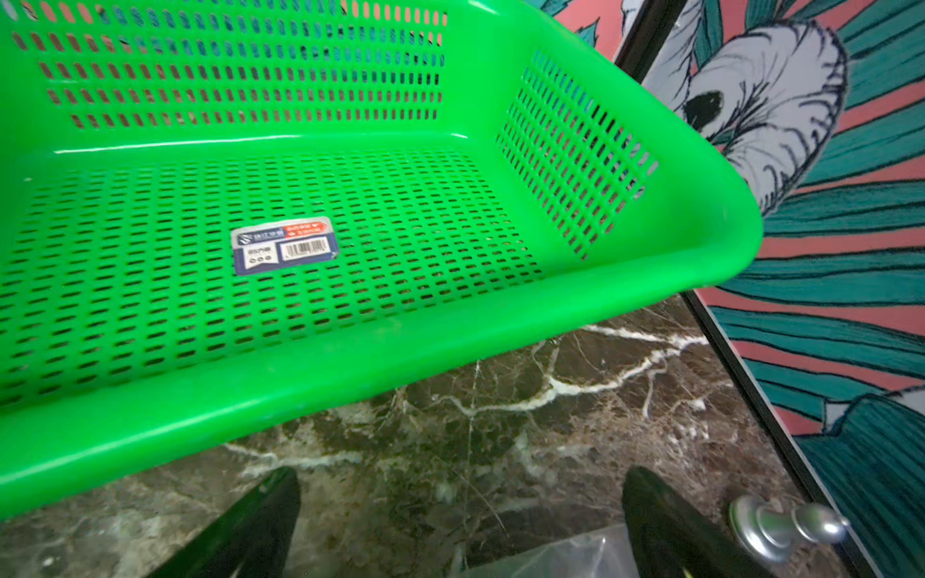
* **Euclidean distance to the small metal knob @ [781, 526] from fingertips:** 7.4 inches
